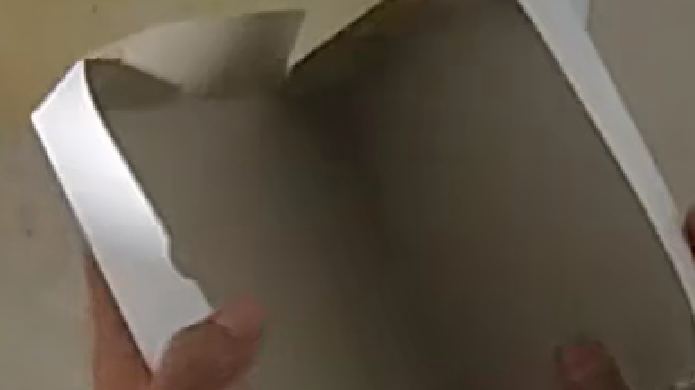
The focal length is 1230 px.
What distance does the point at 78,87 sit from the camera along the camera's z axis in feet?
1.324

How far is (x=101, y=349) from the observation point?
1.341 ft

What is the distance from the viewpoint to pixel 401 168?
492 millimetres

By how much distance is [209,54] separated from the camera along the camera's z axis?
466 millimetres

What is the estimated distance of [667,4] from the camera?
0.719 meters

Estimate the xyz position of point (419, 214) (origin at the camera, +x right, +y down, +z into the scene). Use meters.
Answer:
(0.028, 0.008, 0.491)

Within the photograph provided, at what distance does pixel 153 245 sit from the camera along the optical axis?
1.271ft

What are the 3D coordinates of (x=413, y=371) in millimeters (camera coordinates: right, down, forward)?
(27, 71, 504)

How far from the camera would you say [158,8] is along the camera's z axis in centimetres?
73.0

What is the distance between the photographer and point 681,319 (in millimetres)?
417

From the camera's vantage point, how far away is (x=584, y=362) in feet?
1.443
